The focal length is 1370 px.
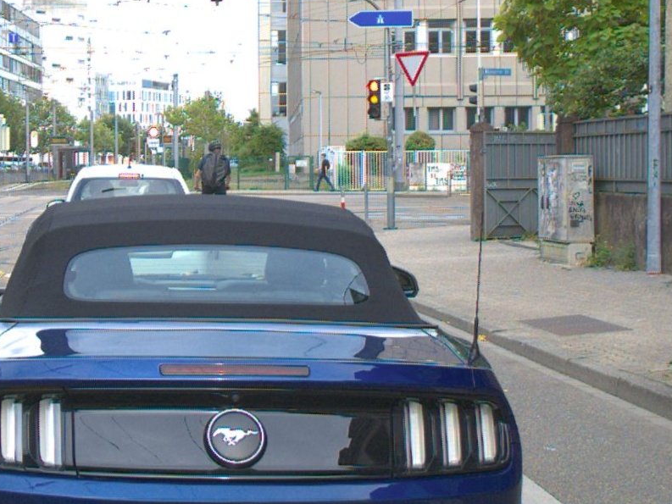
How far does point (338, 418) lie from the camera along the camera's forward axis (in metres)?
3.58

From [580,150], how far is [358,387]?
16.4 metres

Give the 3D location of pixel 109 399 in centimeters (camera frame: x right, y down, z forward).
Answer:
(-60, 37, 361)

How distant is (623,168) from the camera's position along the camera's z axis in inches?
713

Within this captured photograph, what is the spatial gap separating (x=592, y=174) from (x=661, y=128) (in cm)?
199

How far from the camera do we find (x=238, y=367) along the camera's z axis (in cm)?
360

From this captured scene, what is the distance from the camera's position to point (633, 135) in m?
17.7

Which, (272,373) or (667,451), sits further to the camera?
(667,451)

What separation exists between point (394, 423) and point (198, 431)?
1.75 feet

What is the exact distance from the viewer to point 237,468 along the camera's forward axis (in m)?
3.42

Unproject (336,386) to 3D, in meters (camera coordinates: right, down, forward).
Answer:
(0.00, 0.34, 3.65)

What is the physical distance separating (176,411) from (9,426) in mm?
452

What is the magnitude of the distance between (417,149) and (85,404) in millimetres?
67136

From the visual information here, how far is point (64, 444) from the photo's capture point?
3568 mm

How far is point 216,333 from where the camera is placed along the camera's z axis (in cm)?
400

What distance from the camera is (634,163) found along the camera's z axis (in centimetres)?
1774

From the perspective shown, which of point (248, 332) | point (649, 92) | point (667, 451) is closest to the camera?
point (248, 332)

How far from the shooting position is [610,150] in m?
18.5

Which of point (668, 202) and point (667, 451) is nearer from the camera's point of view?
point (667, 451)

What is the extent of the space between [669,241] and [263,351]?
13.4 meters

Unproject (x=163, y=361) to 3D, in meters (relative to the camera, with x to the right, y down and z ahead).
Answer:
(-0.47, 0.29, 3.76)

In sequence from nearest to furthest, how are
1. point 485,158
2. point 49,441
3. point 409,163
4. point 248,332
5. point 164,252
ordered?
1. point 49,441
2. point 248,332
3. point 164,252
4. point 485,158
5. point 409,163

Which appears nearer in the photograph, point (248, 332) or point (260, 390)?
point (260, 390)
